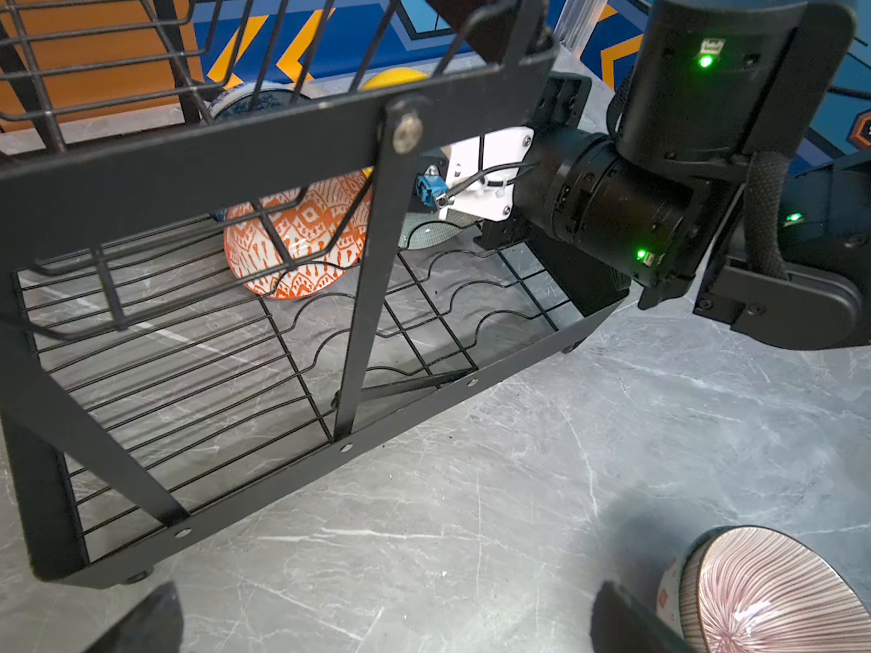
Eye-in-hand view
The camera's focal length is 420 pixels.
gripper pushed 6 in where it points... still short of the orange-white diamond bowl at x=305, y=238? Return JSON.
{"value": true}

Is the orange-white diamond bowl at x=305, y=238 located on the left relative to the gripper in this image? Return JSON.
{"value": true}

